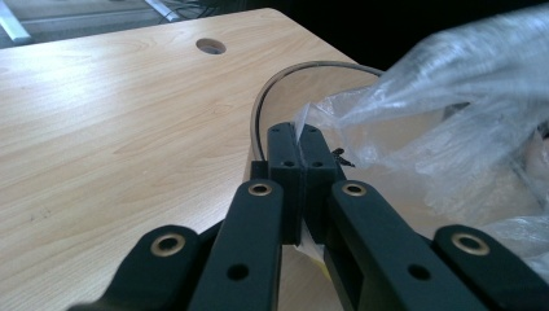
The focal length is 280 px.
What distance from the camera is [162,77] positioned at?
38.0cm

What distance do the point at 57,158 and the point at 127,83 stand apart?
0.132 m

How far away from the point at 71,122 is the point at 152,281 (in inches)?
12.23

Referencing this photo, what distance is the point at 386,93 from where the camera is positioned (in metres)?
0.165

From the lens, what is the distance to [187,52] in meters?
0.434

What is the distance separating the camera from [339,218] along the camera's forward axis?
0.071 meters

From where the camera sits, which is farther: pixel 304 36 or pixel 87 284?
pixel 304 36

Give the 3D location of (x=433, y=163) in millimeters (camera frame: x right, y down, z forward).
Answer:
(97, 5, 170)

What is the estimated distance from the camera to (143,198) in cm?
25.9

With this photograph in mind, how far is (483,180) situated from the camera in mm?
167

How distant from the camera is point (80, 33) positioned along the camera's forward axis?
4.507 ft

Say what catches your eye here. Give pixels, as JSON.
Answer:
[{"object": "round container", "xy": [285, 74]}, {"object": "clear plastic bag", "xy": [447, 122]}]

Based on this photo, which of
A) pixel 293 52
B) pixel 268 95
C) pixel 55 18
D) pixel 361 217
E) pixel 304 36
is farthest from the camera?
pixel 55 18

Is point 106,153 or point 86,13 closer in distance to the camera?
point 106,153

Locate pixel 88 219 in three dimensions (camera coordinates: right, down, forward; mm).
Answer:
(-155, 54, 234)

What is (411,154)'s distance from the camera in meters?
0.171

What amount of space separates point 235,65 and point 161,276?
1.401ft

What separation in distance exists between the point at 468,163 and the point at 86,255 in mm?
277
